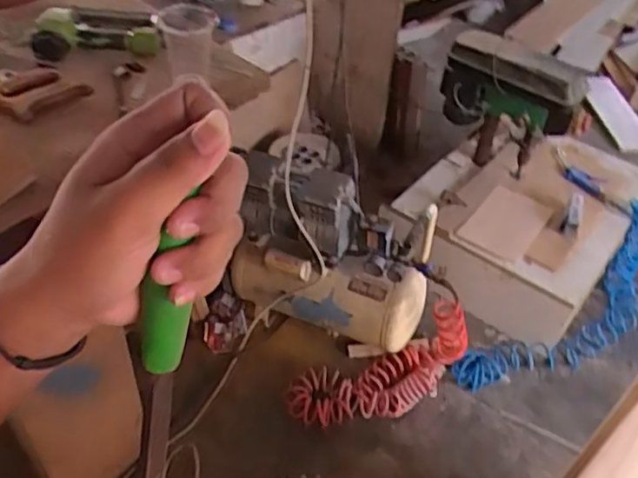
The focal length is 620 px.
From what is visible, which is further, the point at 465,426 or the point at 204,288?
the point at 465,426

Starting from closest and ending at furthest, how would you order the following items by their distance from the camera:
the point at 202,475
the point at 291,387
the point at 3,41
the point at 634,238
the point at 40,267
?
the point at 40,267 → the point at 3,41 → the point at 202,475 → the point at 291,387 → the point at 634,238

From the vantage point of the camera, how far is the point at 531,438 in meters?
1.571

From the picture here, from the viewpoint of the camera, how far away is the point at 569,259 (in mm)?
1707

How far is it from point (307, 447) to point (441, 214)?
80.8 cm

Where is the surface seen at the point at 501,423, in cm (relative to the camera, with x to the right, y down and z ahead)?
(46.3, 47.0, 157.8)

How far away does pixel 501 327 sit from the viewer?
5.895ft

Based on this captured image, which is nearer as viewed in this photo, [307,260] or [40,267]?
[40,267]

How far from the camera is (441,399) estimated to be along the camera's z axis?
1.651 meters

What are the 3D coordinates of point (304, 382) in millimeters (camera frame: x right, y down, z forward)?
(-37, 367, 1581)

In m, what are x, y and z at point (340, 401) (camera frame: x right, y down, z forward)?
(0.053, 0.406, 1.551)

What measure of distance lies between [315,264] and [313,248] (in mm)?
47

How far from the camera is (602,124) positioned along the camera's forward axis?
2.674 meters

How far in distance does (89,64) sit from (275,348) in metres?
0.906

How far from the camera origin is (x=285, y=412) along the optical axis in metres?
1.569

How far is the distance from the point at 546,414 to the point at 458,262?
1.484ft

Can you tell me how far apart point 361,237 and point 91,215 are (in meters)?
1.238

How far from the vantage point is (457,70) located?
183.3 cm

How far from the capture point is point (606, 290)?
1995mm

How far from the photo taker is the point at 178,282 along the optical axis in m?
0.278

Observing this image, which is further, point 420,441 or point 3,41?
point 420,441

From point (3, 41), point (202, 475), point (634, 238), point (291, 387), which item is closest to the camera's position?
point (3, 41)

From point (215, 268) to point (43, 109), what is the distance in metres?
0.764
